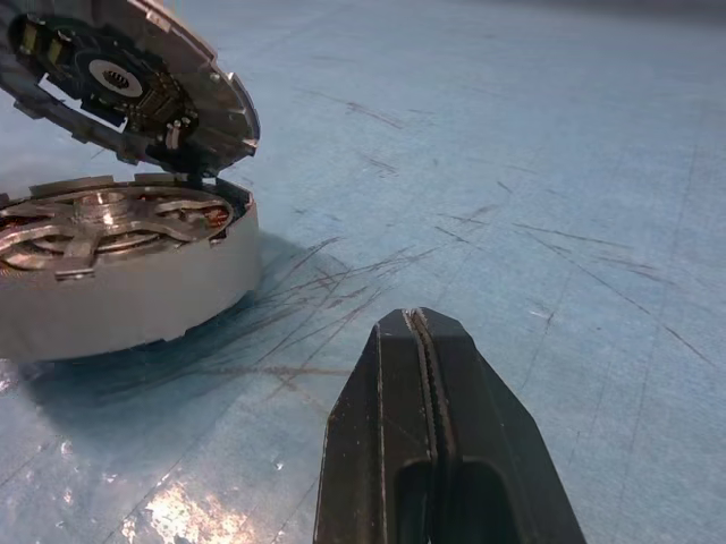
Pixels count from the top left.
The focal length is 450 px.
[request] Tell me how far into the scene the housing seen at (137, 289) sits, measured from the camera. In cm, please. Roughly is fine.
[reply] I'd say 12 cm.
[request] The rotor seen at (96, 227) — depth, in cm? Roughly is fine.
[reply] 13 cm from the camera.
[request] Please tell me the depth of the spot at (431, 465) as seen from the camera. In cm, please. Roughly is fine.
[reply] I'd say 6 cm.
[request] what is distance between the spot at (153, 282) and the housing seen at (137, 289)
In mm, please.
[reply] Somewhere around 4 mm.
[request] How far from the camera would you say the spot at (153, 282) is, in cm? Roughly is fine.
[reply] The depth is 12 cm.
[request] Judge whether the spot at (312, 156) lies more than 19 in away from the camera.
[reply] Nope.
